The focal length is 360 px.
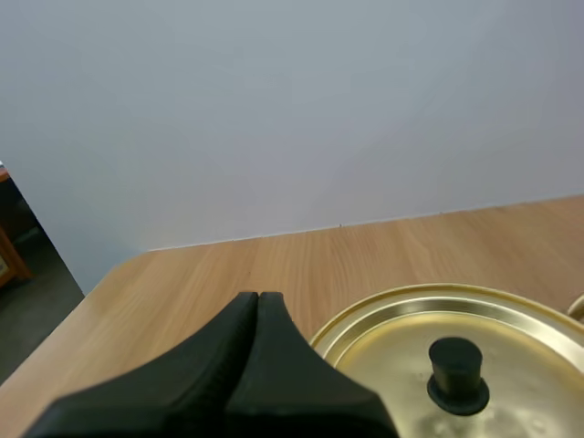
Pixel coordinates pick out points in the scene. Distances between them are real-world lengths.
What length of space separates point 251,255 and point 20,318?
1670 millimetres

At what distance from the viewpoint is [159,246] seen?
54.2 cm

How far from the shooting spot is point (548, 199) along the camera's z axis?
0.461 m

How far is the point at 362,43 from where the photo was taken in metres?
0.394

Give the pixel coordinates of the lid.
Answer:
(402,352)

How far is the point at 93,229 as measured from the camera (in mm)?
531

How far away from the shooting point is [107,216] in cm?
51.9

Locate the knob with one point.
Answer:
(455,373)

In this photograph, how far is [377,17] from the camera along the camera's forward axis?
1.250 ft

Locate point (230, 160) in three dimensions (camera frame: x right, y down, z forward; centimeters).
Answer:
(-9.0, -7.7, 46.8)

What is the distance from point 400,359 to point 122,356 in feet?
0.910

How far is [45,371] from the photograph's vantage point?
348 mm

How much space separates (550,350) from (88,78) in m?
0.515

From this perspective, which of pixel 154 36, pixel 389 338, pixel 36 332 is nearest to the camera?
pixel 389 338

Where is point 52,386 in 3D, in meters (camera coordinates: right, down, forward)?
(-0.230, 0.157, 0.328)

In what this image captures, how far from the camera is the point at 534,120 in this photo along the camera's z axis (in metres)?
0.422

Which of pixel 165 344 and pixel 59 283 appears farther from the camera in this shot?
pixel 59 283

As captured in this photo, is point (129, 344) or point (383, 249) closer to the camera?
point (129, 344)

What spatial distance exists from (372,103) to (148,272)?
371mm
